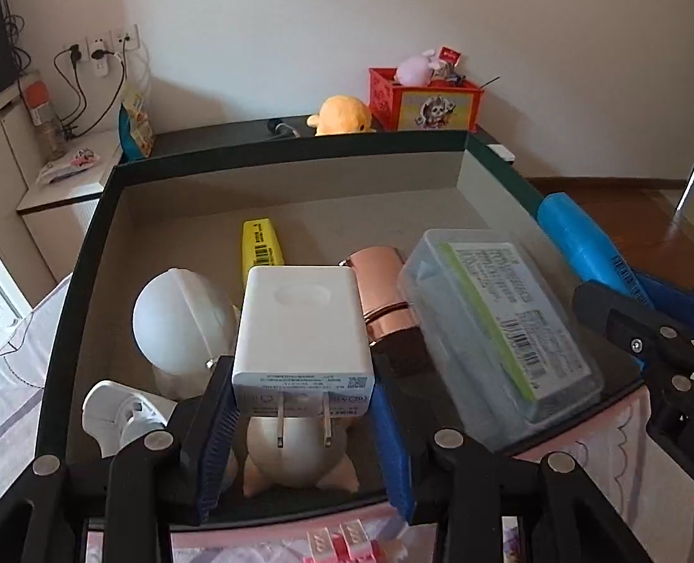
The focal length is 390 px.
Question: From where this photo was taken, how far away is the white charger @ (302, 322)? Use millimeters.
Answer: That's 113 millimeters.

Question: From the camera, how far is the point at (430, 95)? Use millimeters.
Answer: Roughly 1065 millimeters.

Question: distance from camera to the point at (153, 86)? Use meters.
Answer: Around 0.994 meters.

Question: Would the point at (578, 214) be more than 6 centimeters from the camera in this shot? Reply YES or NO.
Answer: YES

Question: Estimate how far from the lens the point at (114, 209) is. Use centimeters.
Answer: Approximately 21.6 centimeters.

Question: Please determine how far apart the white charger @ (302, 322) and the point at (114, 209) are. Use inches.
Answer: Somewhere around 7.2 inches.

